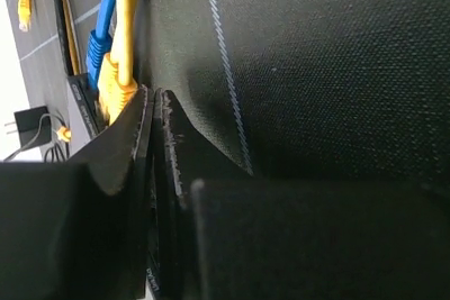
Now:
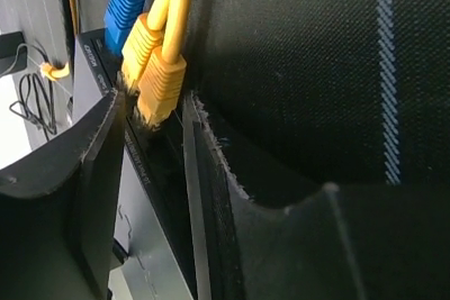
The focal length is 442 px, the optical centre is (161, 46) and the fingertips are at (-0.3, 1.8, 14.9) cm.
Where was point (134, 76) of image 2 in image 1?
[106, 104]
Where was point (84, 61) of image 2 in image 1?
[72, 97]
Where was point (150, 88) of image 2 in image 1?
[114, 109]
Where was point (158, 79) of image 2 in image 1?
[118, 100]
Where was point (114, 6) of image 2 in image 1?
[90, 50]
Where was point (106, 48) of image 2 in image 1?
[88, 86]
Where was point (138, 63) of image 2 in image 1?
[107, 91]
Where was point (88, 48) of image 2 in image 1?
[75, 87]
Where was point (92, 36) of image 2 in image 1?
[78, 77]
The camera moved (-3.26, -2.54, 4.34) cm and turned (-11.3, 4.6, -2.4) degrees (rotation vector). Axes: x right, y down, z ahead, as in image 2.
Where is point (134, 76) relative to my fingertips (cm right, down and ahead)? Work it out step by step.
In image 1: (106, 104)
Lens distortion: small
With the camera's turn undone = (106, 104) rotated by (11.3, -4.6, 2.4) degrees = (69, 13)
Parallax in x = 69 - 134 = -65 px
Pixels from centre = 69 - 161 = -92 px
Depth = (focal length × move right - pixels from centre × move ahead) / parallax = (442 × (-3.26) - (-92) × 4.34) / (-65) = (-1440.92 - (-399.28)) / (-65) = -1041.64 / (-65) = 16.0 cm
Right of the camera = (x - centre x) × depth / focal length = (134 - 161) × 16.0 / 442 = -1.0 cm
Down from the camera = (y - centre y) × depth / focal length = (76 - 46) × 16.0 / 442 = 1.1 cm
Offset = (right, down, depth) - fingertips = (-1.0, 1.1, 16.0) - (-0.3, 1.8, 14.9) = (-0.7, -0.7, 1.1) cm
Is that point where the fingertips would close? maybe
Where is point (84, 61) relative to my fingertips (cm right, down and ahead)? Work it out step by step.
In image 1: (72, 97)
Lens distortion: small
With the camera's turn undone = (72, 97) rotated by (11.3, -4.6, 2.4) degrees = (34, 5)
Parallax in y = 5 - 61 = -56 px
Pixels from centre = 5 - 46 = -41 px
Depth = (focal length × move down - pixels from centre × move ahead) / parallax = (442 × (-2.54) - (-41) × 4.34) / (-56) = (-1122.68 - (-177.94)) / (-56) = -944.74 / (-56) = 16.9 cm
Right of the camera = (x - centre x) × depth / focal length = (84 - 161) × 16.9 / 442 = -2.9 cm
Down from the camera = (y - centre y) × depth / focal length = (61 - 46) × 16.9 / 442 = 0.6 cm
Offset = (right, down, depth) - fingertips = (-2.9, 0.6, 16.9) - (-0.3, 1.8, 14.9) = (-2.6, -1.2, 2.0) cm
Is that point where the fingertips would close? no
